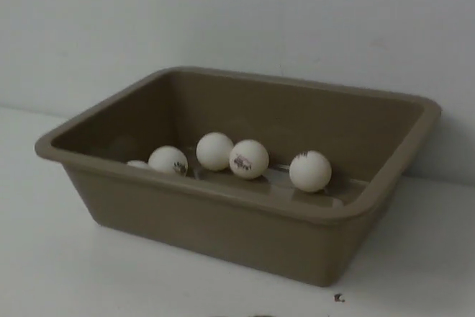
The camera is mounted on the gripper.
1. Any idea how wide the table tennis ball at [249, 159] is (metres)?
Somewhere near 0.040 m.
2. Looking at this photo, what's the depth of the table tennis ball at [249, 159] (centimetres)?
64.8 cm.
